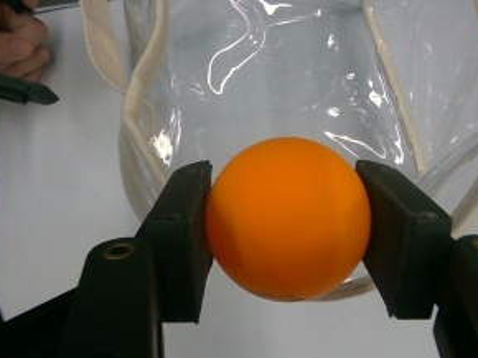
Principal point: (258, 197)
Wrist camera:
Operator: Determine the vector, in inches, from the camera's origin to the orange ball, with components along x right, y down, z forward.
Robot: (0.3, 0.1, 3.3)
